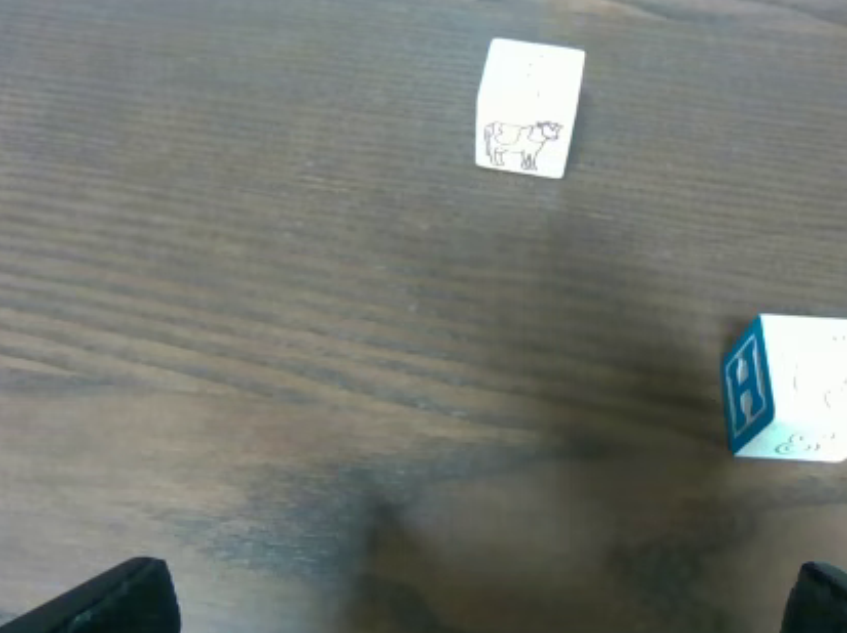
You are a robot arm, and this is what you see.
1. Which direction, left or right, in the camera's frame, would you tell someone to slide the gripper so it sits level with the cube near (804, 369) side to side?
right
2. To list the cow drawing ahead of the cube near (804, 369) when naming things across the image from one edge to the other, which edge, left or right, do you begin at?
left
